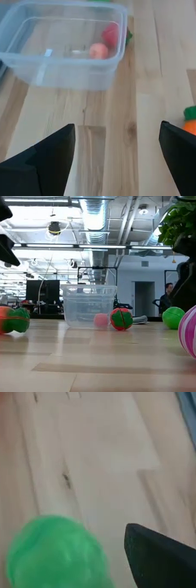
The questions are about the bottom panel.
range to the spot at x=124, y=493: 206 mm
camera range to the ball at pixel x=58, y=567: 129 mm
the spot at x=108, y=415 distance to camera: 230 mm
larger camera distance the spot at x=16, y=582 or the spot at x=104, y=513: the spot at x=104, y=513
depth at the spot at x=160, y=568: 88 mm
